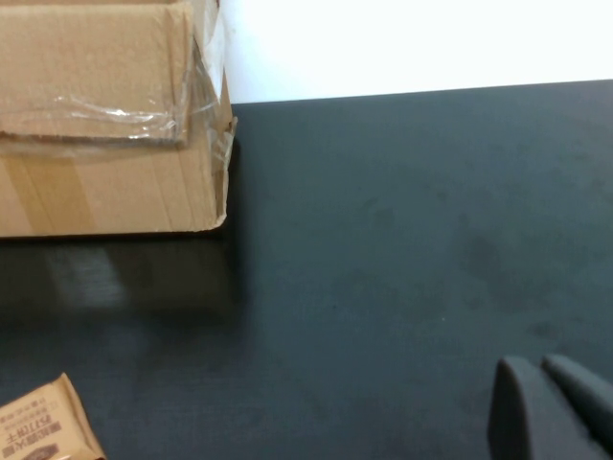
- How far into the scene is the empty box at (105, 125), counting from the camera?
1: 41.8 cm
2: 63.6 cm
- 1
- How far into the scene is the point at (194, 185), counting from the camera?
1: 26.6 cm
2: 44.8 cm
- 2
- How far into the scene is the point at (463, 353), counting from the camera?
1: 38.6 cm
2: 21.5 cm
- 1
- How far into the scene is the point at (232, 188), counting from the camera?
1: 51.6 cm
2: 36.5 cm
- 1
